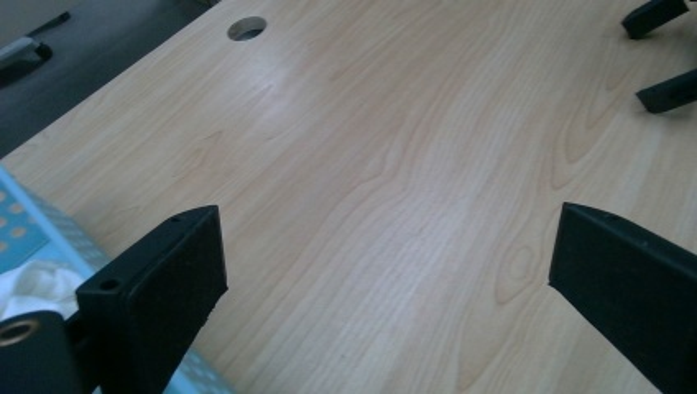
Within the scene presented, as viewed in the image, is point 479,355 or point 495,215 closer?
point 479,355

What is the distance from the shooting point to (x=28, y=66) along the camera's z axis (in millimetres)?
1489

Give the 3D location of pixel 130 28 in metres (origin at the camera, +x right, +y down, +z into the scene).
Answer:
(-0.977, -0.757, 1.584)

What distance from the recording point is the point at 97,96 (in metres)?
0.396

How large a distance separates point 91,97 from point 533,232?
462 millimetres

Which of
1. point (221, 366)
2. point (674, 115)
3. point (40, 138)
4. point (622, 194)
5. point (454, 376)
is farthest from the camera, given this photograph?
point (40, 138)

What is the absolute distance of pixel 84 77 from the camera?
1.419 m

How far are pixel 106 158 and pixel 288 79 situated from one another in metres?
0.193

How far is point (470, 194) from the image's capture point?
0.263 meters

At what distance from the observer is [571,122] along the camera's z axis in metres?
0.285

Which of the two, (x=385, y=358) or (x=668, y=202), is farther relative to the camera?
(x=668, y=202)

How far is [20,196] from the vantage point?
0.707ft

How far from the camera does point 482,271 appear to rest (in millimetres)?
232

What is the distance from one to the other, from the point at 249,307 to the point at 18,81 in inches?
72.09

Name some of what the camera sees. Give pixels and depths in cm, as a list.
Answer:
- cloth (33,284): 22.2 cm

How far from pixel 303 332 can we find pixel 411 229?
0.101 meters

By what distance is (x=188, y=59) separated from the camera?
1.350ft

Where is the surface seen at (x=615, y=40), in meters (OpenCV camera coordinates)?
(0.247, -0.146, 0.327)
